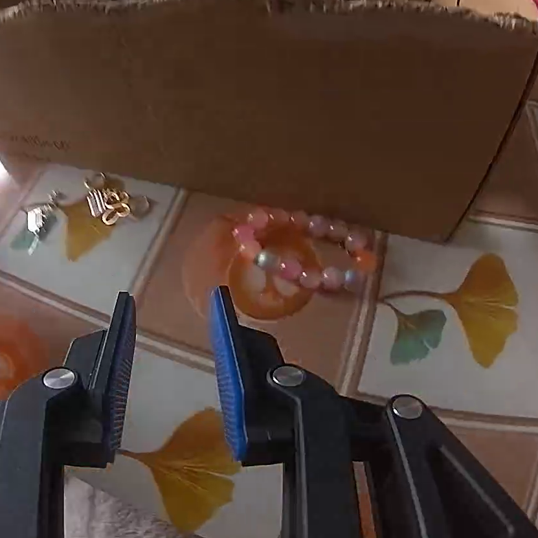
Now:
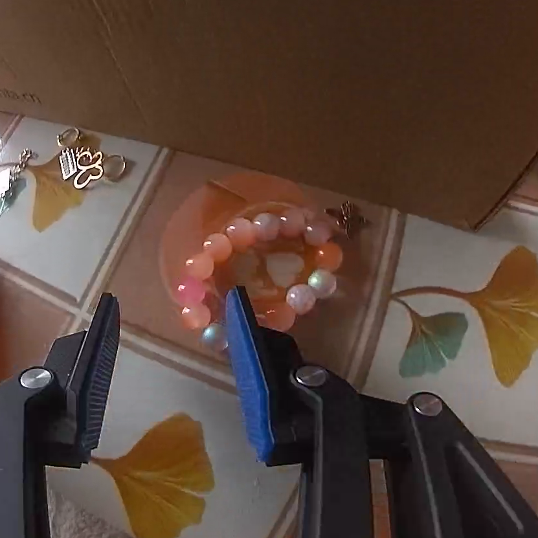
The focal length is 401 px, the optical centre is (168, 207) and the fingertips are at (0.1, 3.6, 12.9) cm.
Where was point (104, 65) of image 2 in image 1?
[129, 120]
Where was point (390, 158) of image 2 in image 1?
[366, 187]
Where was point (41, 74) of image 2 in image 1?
[72, 124]
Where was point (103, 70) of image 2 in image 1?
[128, 124]
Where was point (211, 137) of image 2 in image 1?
[222, 178]
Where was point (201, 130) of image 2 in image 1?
[213, 174]
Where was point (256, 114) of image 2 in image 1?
[257, 158]
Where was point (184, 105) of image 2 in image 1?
[198, 153]
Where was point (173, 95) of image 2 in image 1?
[188, 144]
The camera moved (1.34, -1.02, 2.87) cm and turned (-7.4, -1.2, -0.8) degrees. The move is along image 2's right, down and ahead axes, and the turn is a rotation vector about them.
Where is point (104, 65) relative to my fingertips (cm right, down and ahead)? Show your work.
Match in image 1: (129, 120)
Lens distortion: too large to triangulate
Depth ≈ 13.6 cm
Right of the camera ≈ -2.3 cm
Down from the camera ≈ -5.1 cm
Offset = (right, down, depth) - fingertips = (-2.3, -5.1, 13.6) - (0.1, 3.6, 12.9) = (-2.4, -8.7, 0.7) cm
Between the fingers? no
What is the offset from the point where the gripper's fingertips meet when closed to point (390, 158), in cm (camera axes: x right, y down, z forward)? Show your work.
Match in image 1: (366, 187)
Lens distortion: too large to triangulate
Depth ≈ 11.2 cm
Right of the camera ≈ 7.0 cm
Down from the camera ≈ -1.6 cm
Offset = (right, down, depth) - fingertips = (7.0, -1.6, 11.2) - (0.1, 3.6, 12.9) = (6.9, -5.2, -1.7) cm
Between the fingers? no
